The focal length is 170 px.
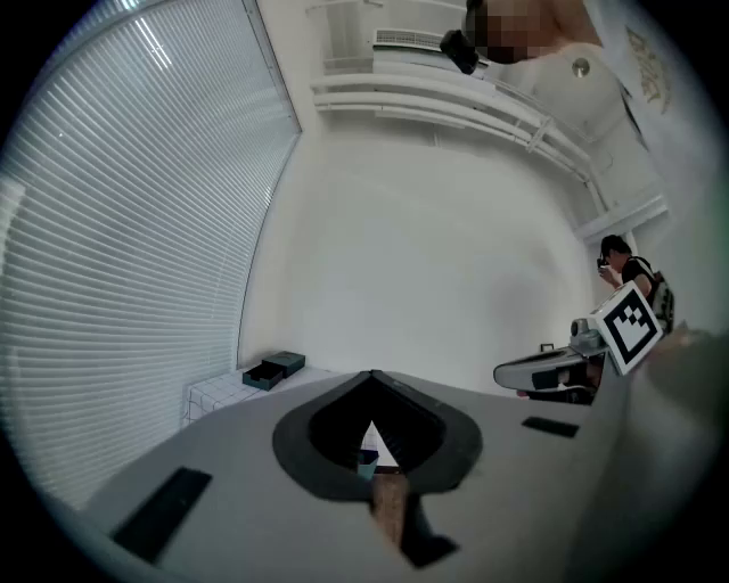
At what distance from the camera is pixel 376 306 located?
0.999m

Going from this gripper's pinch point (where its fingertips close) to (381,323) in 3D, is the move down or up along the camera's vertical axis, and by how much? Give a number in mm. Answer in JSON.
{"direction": "down", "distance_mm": 142}

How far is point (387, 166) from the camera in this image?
45.62 inches

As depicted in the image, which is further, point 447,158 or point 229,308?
point 447,158

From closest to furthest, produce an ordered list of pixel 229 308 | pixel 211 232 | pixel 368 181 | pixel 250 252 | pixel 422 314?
pixel 211 232
pixel 229 308
pixel 250 252
pixel 422 314
pixel 368 181

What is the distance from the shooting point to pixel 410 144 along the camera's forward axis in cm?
119.9

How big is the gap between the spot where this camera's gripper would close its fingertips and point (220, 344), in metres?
0.856

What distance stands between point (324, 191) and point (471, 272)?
1.166 meters

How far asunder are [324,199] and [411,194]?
627 mm

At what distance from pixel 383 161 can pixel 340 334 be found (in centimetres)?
133.0

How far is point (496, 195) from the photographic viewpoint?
109.3 centimetres

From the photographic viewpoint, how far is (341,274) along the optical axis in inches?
40.83

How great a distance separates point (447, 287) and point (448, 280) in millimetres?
44

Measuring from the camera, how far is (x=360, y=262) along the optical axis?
1.044 m

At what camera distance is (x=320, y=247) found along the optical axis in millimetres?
1071

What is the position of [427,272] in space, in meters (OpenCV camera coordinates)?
(0.379, -0.109, 1.018)

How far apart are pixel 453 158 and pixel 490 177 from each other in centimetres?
35.2

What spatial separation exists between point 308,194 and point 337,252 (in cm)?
54.5

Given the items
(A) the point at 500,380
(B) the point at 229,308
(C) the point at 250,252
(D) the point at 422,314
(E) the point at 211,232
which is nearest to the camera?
(A) the point at 500,380

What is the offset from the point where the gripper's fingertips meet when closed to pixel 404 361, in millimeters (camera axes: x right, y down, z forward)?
(218, 360, 832)

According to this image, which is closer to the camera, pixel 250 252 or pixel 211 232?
pixel 211 232

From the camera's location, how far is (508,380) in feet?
0.495

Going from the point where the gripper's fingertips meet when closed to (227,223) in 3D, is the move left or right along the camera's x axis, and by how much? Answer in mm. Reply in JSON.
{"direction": "left", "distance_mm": 614}

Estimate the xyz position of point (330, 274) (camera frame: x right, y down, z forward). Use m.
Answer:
(-0.215, -0.095, 1.040)

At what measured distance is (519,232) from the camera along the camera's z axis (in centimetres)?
103.7

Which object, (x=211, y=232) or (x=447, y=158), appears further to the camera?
(x=447, y=158)

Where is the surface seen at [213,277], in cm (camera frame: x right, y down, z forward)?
(-63.5, -5.5, 57.8)
